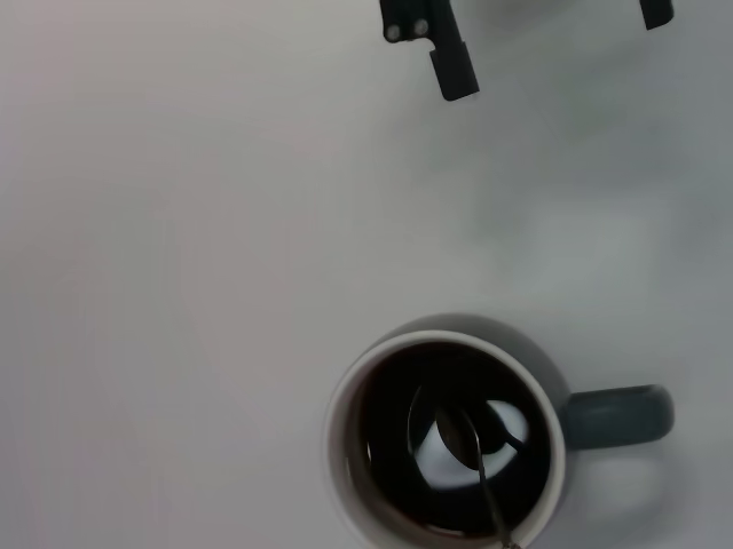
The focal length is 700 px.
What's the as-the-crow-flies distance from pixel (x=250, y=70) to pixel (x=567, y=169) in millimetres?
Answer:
162 mm
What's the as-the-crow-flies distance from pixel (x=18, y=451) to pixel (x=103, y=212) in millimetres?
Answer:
133 mm
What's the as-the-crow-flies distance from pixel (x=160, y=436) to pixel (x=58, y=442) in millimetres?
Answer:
58 mm
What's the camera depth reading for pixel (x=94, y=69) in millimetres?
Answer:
373 mm
